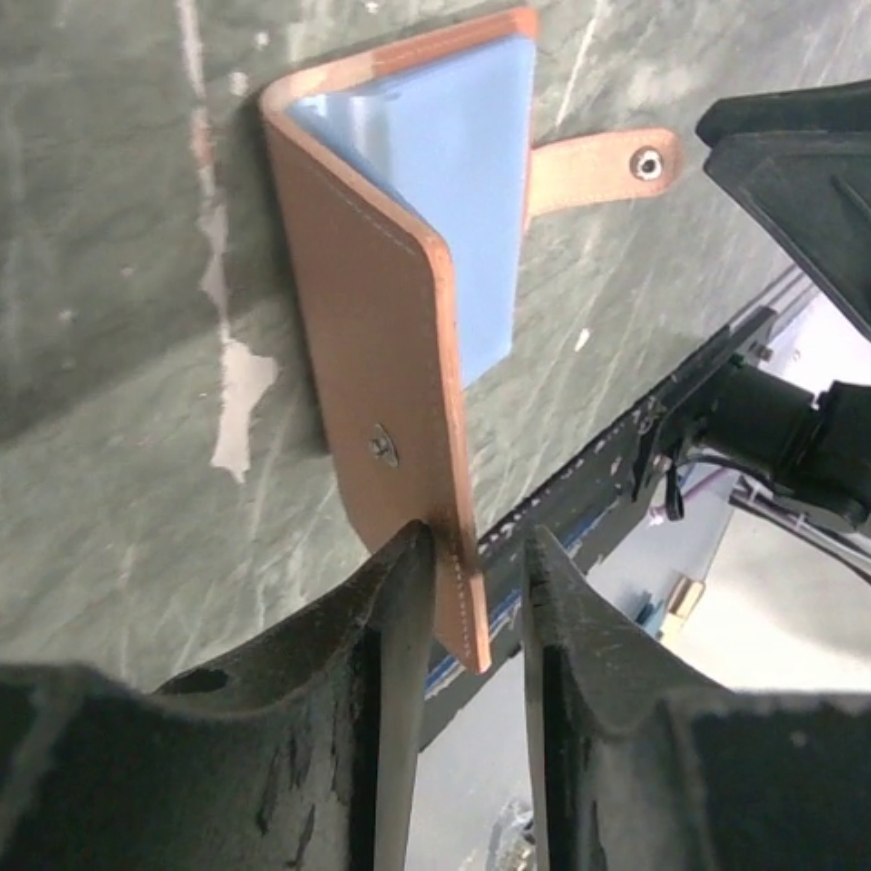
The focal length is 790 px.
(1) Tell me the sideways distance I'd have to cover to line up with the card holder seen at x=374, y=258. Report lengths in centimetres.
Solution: 1.6 centimetres left.
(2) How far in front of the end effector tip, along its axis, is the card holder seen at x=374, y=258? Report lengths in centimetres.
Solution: 2.4 centimetres.
